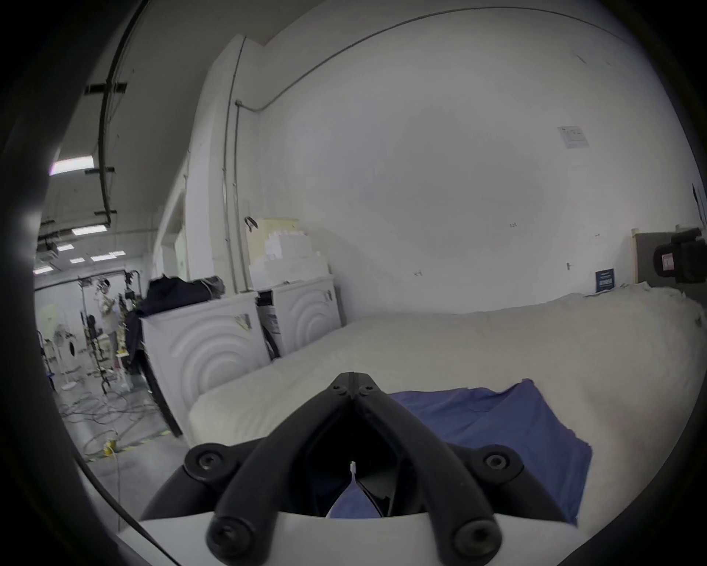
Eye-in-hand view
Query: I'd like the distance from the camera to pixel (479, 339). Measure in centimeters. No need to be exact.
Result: 70 centimeters
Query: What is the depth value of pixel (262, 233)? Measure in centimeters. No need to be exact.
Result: 133 centimeters
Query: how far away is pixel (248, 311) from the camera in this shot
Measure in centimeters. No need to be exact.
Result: 91 centimeters
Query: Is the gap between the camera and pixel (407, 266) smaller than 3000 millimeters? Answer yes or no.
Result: yes
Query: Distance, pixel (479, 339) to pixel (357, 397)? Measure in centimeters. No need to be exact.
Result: 80 centimeters
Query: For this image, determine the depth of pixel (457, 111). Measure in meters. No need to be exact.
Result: 0.95 meters
